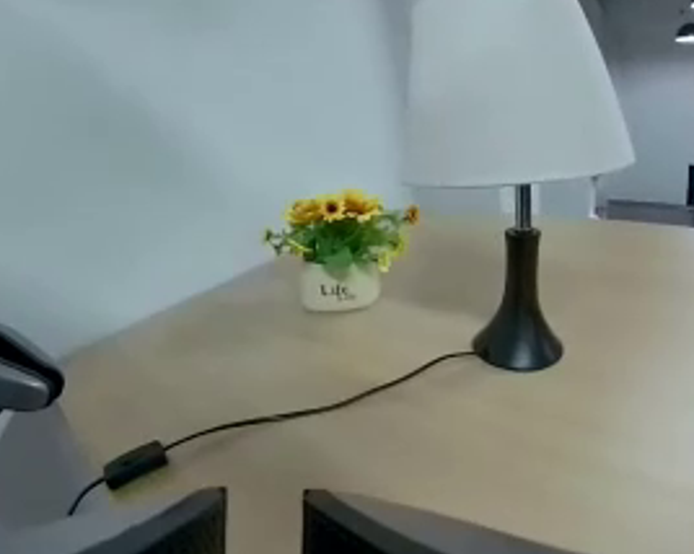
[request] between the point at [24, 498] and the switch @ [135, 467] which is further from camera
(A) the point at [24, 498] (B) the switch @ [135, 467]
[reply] A
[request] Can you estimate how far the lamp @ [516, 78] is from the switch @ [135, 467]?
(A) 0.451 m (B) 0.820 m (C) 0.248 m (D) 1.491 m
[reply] A
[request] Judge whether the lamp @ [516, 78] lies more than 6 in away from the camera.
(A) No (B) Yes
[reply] B
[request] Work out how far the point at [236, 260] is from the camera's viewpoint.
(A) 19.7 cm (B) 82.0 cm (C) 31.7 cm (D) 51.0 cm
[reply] B
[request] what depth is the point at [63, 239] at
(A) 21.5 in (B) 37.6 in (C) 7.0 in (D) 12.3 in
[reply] A
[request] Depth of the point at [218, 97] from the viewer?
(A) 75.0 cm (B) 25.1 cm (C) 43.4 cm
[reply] A
